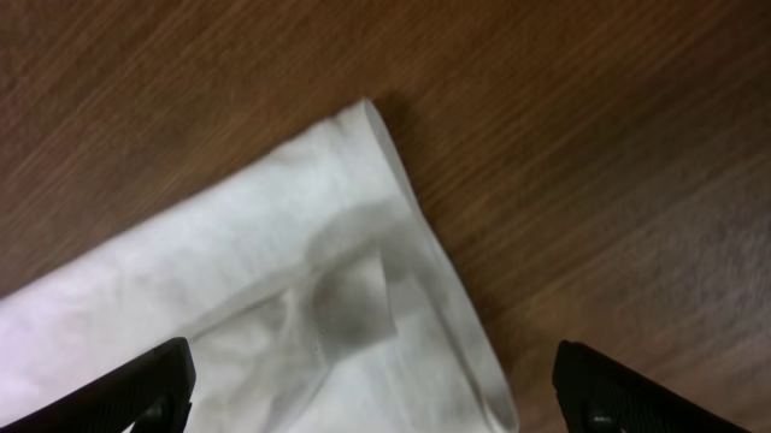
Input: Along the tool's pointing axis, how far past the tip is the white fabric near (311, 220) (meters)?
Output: approximately 0.067 meters
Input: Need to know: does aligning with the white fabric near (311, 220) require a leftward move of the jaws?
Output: yes
